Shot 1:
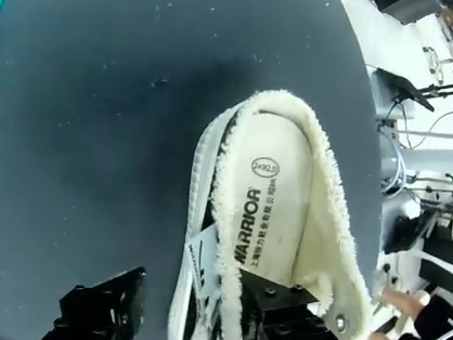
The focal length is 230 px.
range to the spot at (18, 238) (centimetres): 12.1
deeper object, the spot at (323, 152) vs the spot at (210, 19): spot at (210, 19)
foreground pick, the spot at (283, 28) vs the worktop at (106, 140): worktop at (106, 140)
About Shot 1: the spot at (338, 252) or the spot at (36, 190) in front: spot at (338, 252)
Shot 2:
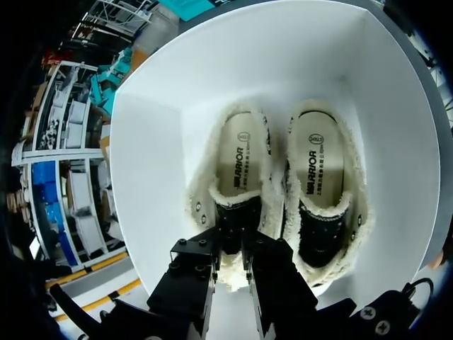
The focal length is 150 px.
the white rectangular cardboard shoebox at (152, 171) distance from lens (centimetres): 19.2
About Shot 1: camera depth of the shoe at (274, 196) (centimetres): 13.7
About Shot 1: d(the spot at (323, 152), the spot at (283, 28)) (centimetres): 12.3
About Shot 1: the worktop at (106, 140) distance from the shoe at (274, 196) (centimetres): 11.6
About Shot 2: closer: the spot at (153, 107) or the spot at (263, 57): spot at (263, 57)
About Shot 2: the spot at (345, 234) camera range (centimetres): 10.4
